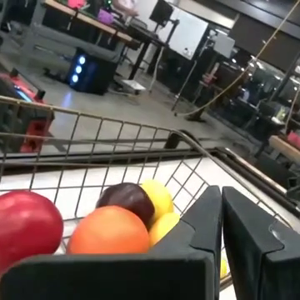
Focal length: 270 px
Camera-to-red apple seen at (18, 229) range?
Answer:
Looks like 0.23 m.
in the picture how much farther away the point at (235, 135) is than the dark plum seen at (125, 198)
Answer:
The point at (235, 135) is 4.54 m farther back.
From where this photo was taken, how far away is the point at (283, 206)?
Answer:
Roughly 0.70 m.
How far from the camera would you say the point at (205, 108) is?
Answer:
Its depth is about 4.99 m.
